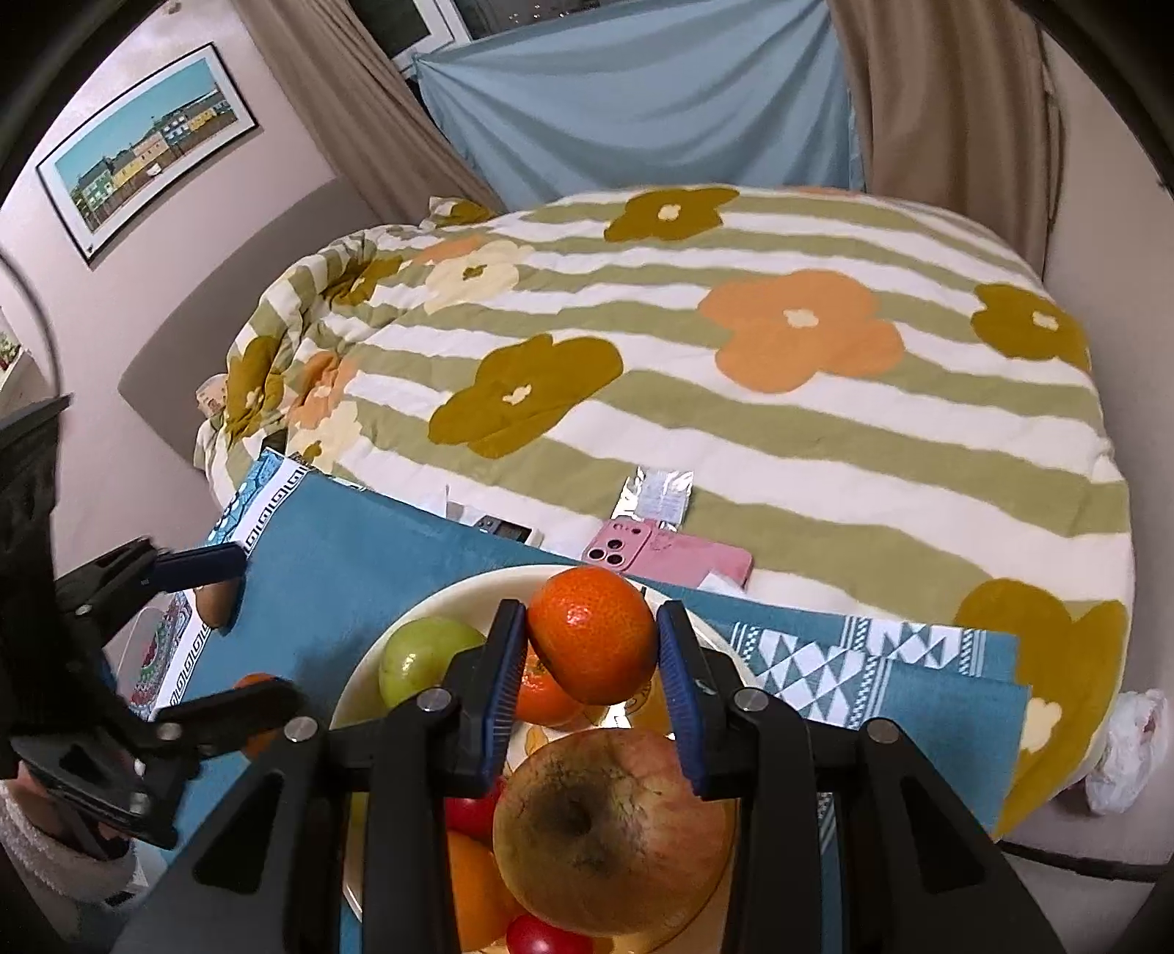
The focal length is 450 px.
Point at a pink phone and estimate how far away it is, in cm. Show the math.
Position in the image: (665, 555)
Endpoints: (594, 536), (750, 574)
Span in pixels = √((750 − 594)² + (574 − 536)²) = 161 px
True span ≈ 15.2 cm
Depth = focal length × true span / span in pixels = 450 × 15.2 / 161 = 42.5 cm
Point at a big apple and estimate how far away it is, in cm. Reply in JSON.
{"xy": [610, 830], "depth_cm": 9.4}
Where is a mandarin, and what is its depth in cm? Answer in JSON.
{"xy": [593, 643], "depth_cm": 10.4}
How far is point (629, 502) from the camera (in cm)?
45.8
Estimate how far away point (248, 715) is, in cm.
9.7
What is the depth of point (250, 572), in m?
0.316
